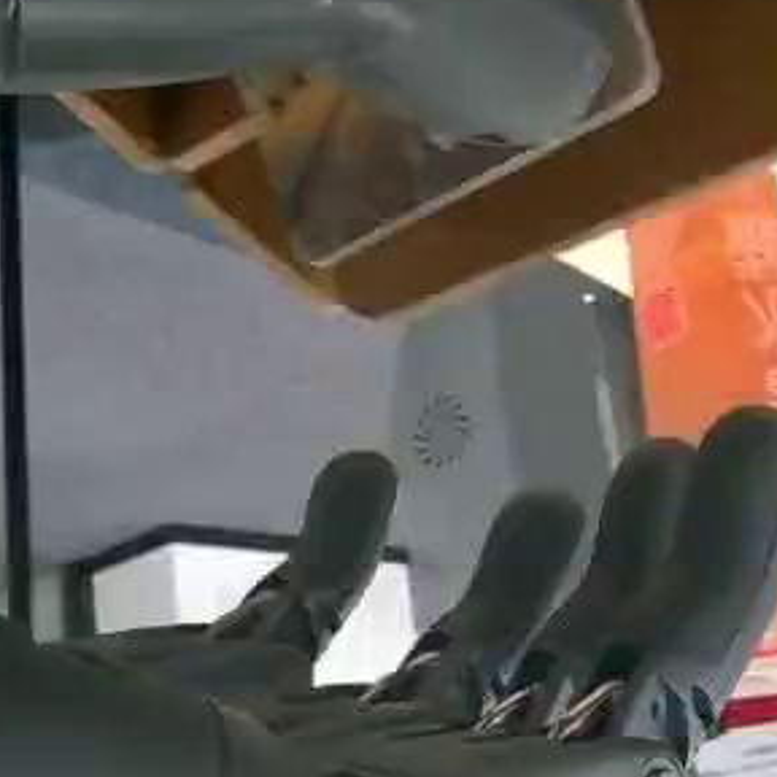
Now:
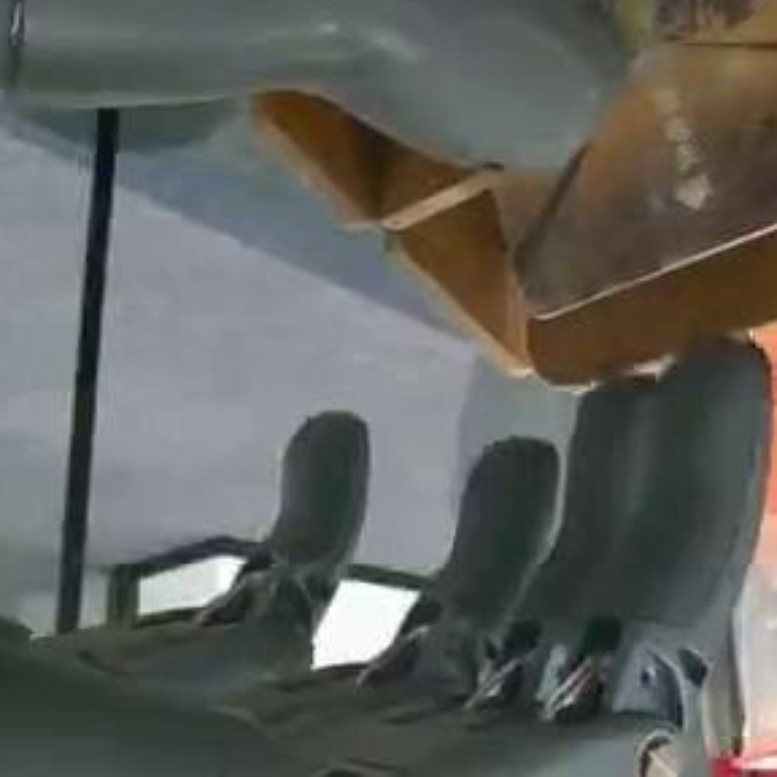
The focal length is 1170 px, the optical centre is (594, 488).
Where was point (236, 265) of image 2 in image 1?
[155, 250]
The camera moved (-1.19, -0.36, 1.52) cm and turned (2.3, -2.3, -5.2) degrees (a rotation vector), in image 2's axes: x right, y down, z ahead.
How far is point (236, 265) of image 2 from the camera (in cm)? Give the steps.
In image 1: (155, 250)
Lens distortion: small
Without the rotation = (155, 250) rotated by (-2.3, 2.3, 5.2) degrees = (232, 266)
Disparity in x = 232 - 236 = -4 px, too small to triangulate
Depth ≈ 189.6 cm
